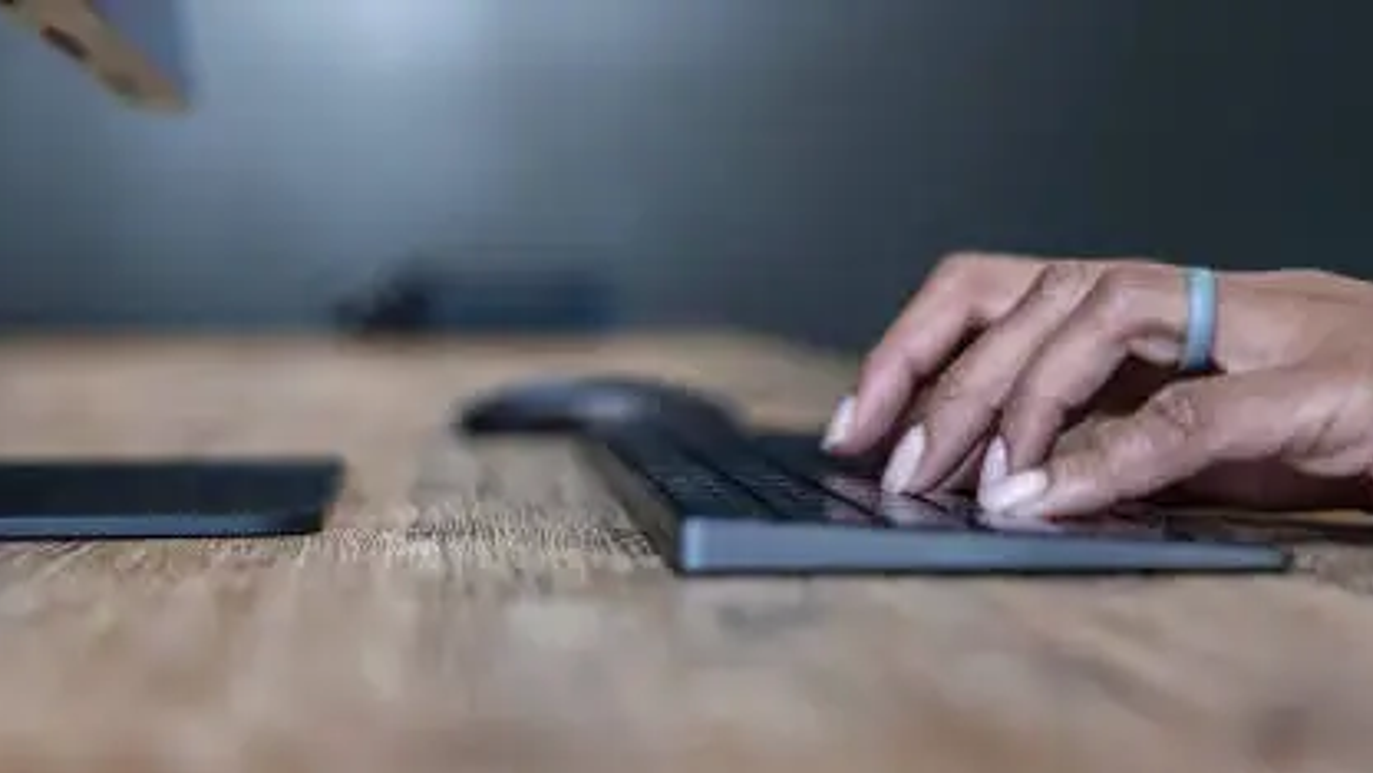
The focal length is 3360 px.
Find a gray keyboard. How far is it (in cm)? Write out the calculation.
Position in the image: (866, 523)
Opposite edges: (608, 483), (1282, 569)
Apparent size = √((1282 − 608)² + (569 − 483)²) = 679 px
True size ≈ 14.7 cm
Distance from the camera = focal length × true size / apparent size = 3360 × 14.7 / 679 = 72.7 cm
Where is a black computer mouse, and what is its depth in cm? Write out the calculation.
Position in the image: (595, 407)
Opposite edges: (463, 407), (731, 407)
Apparent size = 731 − 463 = 268 px
True size ≈ 9.1 cm
Distance from the camera = focal length × true size / apparent size = 3360 × 9.1 / 268 = 114.1 cm
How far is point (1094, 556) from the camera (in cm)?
71.1
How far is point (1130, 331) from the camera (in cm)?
80.4
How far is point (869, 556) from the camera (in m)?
0.707
